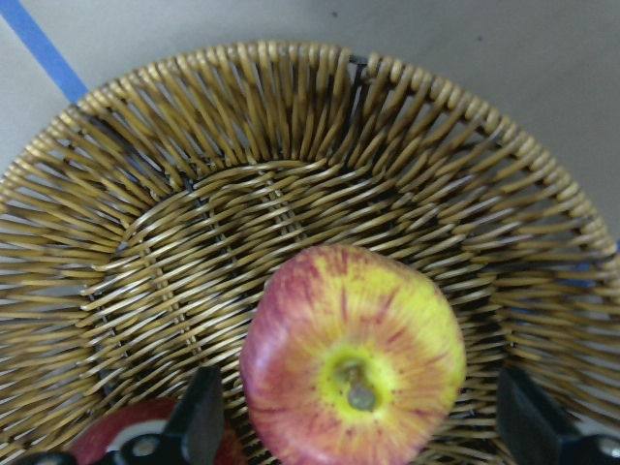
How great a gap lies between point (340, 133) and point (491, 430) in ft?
0.504

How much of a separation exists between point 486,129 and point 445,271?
6.9cm

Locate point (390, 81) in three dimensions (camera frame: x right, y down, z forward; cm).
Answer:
(2.5, -5.1, 15.3)

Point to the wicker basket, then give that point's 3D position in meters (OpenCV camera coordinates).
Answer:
[291, 194], at (-0.012, -0.016, 0.193)

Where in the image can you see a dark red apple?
(116,437)

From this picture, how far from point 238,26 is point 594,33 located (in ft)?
0.458

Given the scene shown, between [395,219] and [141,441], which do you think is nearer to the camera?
[141,441]

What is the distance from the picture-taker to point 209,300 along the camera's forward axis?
20.5 cm

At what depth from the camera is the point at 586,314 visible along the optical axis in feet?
0.586

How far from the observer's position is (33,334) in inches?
7.89

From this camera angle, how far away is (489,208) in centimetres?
18.0

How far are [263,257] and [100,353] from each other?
0.307ft

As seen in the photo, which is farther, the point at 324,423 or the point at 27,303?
the point at 27,303

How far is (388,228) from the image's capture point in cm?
19.5

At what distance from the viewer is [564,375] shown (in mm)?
190

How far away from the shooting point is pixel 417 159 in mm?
181

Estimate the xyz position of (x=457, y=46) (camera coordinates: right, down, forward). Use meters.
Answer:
(0.055, -0.073, 0.178)

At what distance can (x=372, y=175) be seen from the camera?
192 millimetres

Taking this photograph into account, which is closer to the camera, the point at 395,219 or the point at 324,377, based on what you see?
the point at 324,377
